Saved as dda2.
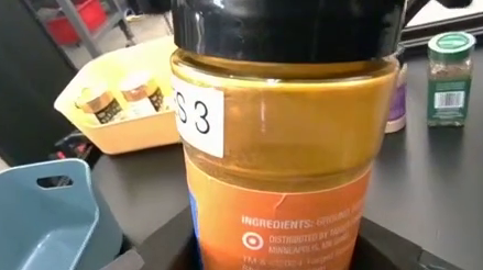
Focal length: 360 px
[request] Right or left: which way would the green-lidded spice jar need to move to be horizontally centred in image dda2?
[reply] left
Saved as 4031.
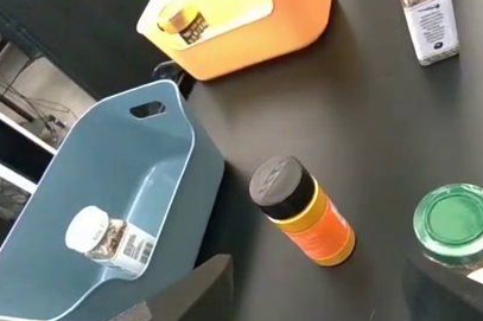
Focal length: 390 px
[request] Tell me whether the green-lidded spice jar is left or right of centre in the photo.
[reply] right
